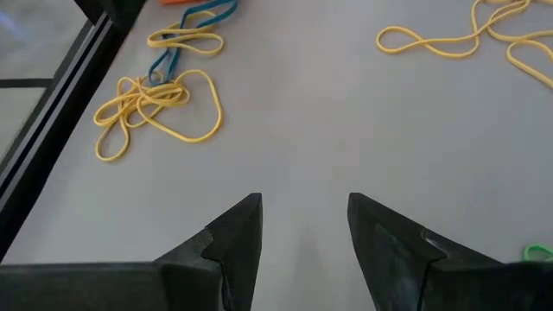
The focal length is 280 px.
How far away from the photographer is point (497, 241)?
0.155m

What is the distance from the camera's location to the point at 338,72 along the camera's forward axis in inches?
9.08

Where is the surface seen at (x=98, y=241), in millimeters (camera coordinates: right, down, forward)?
(-124, 57, 191)

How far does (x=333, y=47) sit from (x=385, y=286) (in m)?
0.215

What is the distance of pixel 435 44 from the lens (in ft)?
0.748

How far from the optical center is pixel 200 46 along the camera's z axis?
0.272 metres

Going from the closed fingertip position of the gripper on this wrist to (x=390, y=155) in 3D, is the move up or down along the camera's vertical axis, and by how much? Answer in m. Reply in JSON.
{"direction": "up", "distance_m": 0.021}

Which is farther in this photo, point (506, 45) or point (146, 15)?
point (146, 15)

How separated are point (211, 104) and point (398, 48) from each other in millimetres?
162

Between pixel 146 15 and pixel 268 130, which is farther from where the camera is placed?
pixel 146 15

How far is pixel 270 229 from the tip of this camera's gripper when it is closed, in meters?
0.075

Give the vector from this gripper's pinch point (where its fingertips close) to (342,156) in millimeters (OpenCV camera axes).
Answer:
(34, -20, 85)

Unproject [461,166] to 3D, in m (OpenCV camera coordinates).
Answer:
(0.117, 0.005, 0.178)

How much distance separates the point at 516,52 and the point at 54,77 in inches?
83.38

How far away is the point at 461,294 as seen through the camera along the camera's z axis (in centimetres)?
4.8

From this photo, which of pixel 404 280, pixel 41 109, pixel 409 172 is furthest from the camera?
pixel 41 109

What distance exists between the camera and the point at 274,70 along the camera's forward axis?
242 millimetres

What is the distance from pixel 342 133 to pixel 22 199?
0.802ft

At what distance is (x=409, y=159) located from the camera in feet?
0.611

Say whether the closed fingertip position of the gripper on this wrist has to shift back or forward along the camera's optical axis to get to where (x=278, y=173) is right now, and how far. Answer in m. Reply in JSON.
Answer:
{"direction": "forward", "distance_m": 0.086}

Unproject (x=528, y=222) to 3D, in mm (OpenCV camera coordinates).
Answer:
(142, 36, 157)

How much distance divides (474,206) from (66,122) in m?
0.316

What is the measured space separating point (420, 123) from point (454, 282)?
0.169 meters

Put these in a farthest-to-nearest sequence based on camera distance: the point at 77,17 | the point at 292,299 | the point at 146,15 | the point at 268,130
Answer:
the point at 77,17
the point at 146,15
the point at 268,130
the point at 292,299

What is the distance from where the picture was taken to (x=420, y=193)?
0.573ft

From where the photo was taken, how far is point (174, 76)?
0.258m

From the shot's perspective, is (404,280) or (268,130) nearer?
(404,280)
